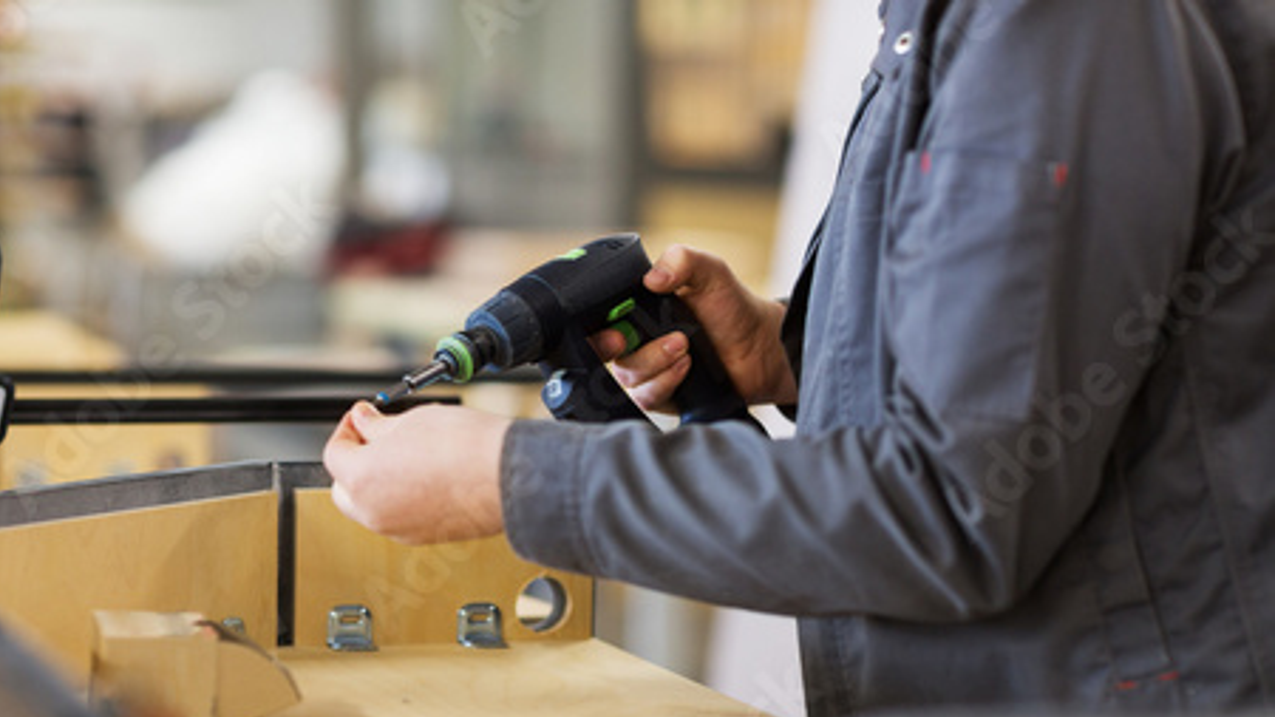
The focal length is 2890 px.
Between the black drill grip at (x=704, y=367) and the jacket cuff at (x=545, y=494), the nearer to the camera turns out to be the jacket cuff.
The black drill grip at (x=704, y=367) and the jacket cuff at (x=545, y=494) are 0.43 metres apart.
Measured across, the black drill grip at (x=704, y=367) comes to 0.04 metres.
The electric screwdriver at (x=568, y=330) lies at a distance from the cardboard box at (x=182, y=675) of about 0.39 metres.
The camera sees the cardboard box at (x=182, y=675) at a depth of 1.55 metres.
